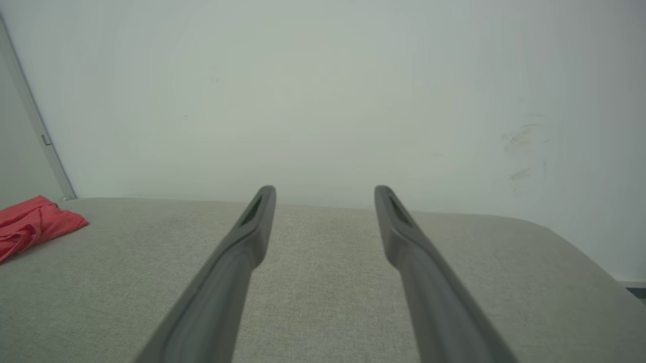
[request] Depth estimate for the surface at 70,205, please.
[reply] About 543 mm
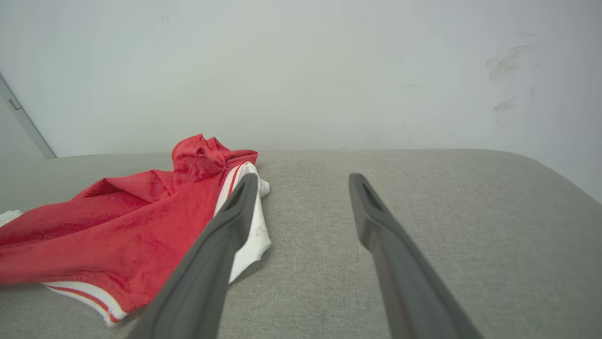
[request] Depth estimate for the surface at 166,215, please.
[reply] About 259 mm
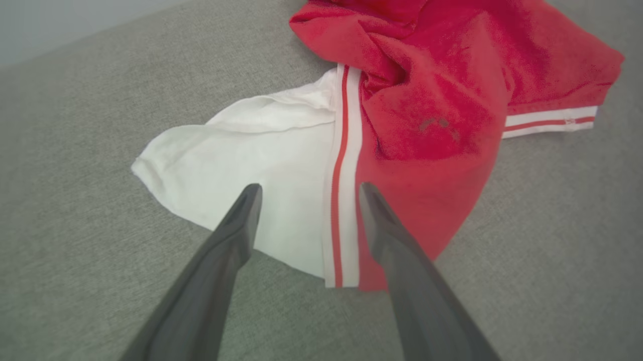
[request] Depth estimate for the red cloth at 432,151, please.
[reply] About 133 mm
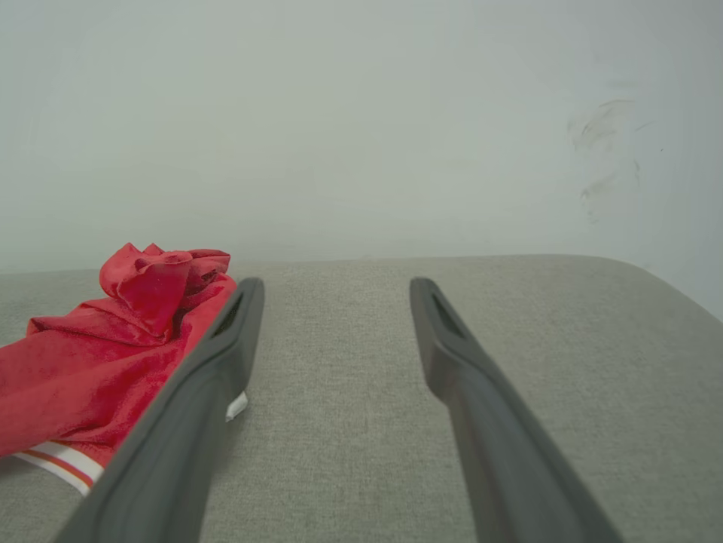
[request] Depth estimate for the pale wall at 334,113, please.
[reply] About 514 mm
